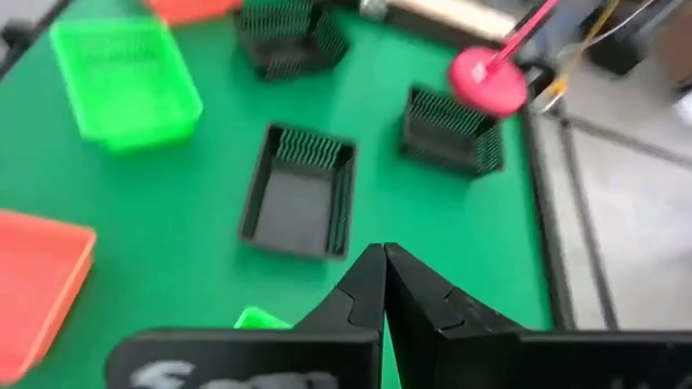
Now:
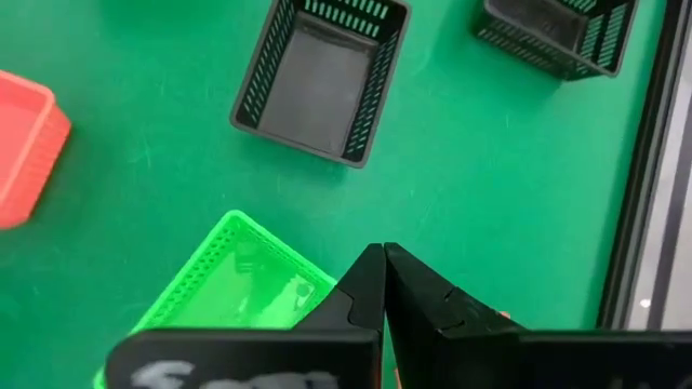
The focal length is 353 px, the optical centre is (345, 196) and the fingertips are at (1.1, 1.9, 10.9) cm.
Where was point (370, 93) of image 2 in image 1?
[337, 205]
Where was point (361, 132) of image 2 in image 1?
[339, 232]
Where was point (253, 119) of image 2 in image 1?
[250, 236]
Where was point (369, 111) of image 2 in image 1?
[341, 217]
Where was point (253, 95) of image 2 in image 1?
[250, 217]
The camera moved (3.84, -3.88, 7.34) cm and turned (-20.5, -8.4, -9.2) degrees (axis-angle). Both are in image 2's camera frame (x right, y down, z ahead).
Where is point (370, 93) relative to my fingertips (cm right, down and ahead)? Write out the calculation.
Same point in image 1: (337, 205)
Lens distortion: small
With the camera's turn undone = (337, 205) rotated by (20.5, 8.4, 9.2) degrees = (400, 77)
Disparity in x = 400 - 370 = 30 px
Pixels from centre = 400 - 345 = 55 px
Depth = (focal length * move right - pixels from centre * move ahead) / disparity = (353 * 3.84 - 55 * 7.34) / 30 = (1355.52 - 403.7) / 30 = 951.82 / 30 = 31.7 cm
Right of the camera = (x - centre x) * depth / focal length = (370 - 345) * 31.7 / 353 = 2.2 cm
Down from the camera = (y - centre y) * depth / focal length = (93 - 196) * 31.7 / 353 = -9.2 cm
From the fingertips = (right, down, depth) - fingertips = (2.2, -9.2, 31.7) - (1.1, 1.9, 10.9) = (1.1, -11.1, 20.8) cm
Between the fingers? no
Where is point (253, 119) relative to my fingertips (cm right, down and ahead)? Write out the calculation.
Same point in image 1: (250, 236)
Lens distortion: small
With the camera's turn undone = (250, 236) rotated by (20.5, 8.4, 9.2) degrees = (307, 97)
Disparity in x = 307 - 253 = 54 px
Pixels from centre = 307 - 345 = -38 px
Depth = (focal length * move right - pixels from centre * move ahead) / disparity = (353 * 3.84 - (-38) * 7.34) / 54 = (1355.52 - (-278.92)) / 54 = 1634.44 / 54 = 30.3 cm
Right of the camera = (x - centre x) * depth / focal length = (253 - 345) * 30.3 / 353 = -7.9 cm
Down from the camera = (y - centre y) * depth / focal length = (119 - 196) * 30.3 / 353 = -6.6 cm
From the fingertips = (right, down, depth) - fingertips = (-7.9, -6.6, 30.3) - (1.1, 1.9, 10.9) = (-9.0, -8.5, 19.4) cm
Between the fingers? no
